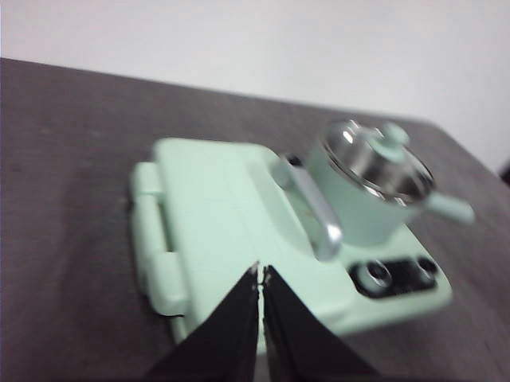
Does the griddle plate at pixel (216, 227) lie left or right of the jaws? -> left
How far forward along the gripper's axis does the griddle plate at pixel (216, 227) sit relative to the gripper's fingertips? Round it. Don't use digits. -> twenty centimetres
